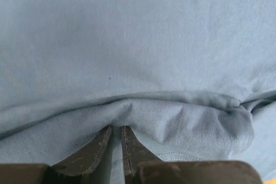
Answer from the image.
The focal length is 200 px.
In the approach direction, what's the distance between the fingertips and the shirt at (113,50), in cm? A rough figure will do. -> Around 3 centimeters forward.
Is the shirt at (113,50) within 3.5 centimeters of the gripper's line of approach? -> no
